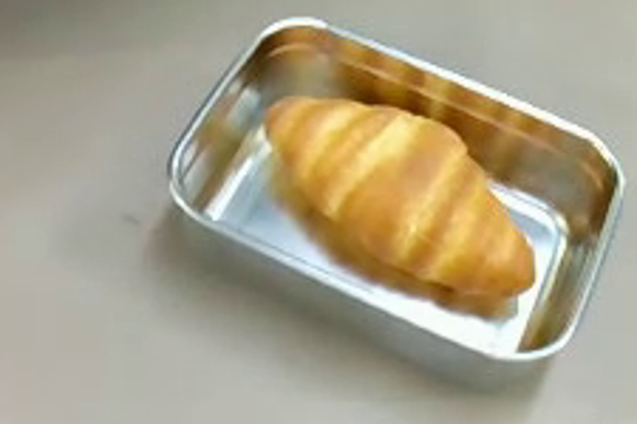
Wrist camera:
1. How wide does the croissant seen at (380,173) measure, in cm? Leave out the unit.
6.8
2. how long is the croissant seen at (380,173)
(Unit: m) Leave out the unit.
0.135
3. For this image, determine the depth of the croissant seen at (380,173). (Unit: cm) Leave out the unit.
45.7
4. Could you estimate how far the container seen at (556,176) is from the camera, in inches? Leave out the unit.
18.8
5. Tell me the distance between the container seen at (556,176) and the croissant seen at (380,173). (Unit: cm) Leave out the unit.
8.9
